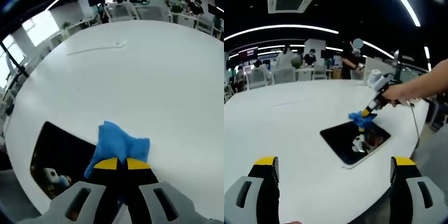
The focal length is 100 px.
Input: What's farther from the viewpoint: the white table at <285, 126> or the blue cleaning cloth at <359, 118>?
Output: the blue cleaning cloth
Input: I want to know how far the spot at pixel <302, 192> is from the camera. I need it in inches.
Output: roughly 5.7 inches
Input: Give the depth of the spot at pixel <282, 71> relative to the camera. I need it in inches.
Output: roughly 58.1 inches
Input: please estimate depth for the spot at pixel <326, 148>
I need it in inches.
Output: roughly 10.7 inches
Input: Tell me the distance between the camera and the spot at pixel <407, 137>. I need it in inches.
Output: roughly 13.3 inches
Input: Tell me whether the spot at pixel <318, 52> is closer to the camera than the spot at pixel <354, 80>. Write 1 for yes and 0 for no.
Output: 0
